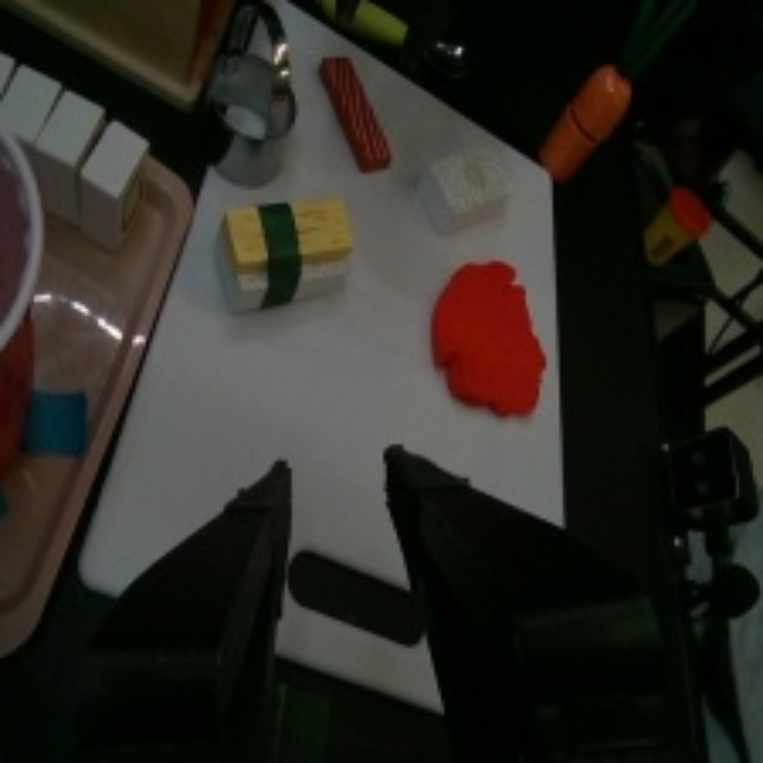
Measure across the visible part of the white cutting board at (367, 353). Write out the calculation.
Real size ≈ 26.1 cm
Edges: (169, 287), (558, 417)
Size in pixels = sqrt((558 - 169)^2 + (417 - 287)^2) = 410 px
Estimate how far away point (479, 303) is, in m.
0.357
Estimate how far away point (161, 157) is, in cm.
31.7
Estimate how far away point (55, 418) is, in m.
0.236
